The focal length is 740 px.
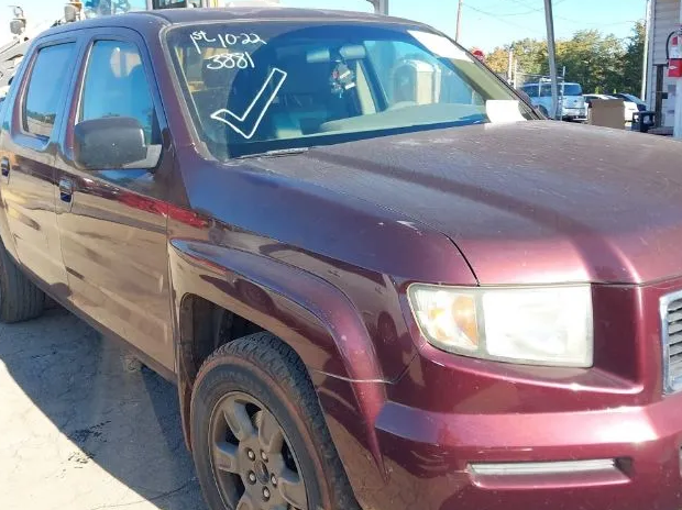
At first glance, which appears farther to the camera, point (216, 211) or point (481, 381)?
point (216, 211)

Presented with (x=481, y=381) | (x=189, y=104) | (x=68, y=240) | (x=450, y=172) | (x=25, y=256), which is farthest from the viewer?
(x=25, y=256)

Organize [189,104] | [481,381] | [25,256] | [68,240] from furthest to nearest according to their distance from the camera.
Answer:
[25,256] → [68,240] → [189,104] → [481,381]

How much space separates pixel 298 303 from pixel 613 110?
1015 cm

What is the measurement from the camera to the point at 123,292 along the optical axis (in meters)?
3.15

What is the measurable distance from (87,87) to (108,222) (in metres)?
0.79

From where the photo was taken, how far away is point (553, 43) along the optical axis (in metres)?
12.4

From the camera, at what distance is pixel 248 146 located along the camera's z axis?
2.69 metres

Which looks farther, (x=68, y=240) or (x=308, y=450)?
(x=68, y=240)

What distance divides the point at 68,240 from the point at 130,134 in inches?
45.0

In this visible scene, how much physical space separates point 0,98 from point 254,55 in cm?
322

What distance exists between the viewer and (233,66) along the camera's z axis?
2935mm

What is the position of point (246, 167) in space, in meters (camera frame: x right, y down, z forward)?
(-0.32, -0.29, 2.47)

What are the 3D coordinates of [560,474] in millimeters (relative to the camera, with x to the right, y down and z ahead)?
(526, 526, 1810)

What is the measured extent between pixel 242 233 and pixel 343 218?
0.43 m

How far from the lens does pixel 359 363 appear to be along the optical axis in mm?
1897

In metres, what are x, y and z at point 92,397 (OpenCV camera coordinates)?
(-1.37, 0.79, 4.07)

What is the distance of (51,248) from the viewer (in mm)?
3838

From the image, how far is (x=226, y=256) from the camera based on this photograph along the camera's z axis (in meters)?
2.33

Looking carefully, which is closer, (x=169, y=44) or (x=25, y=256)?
(x=169, y=44)

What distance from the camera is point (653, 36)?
13.6 meters

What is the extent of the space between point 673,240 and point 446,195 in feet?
1.95

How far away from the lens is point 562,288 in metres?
1.83
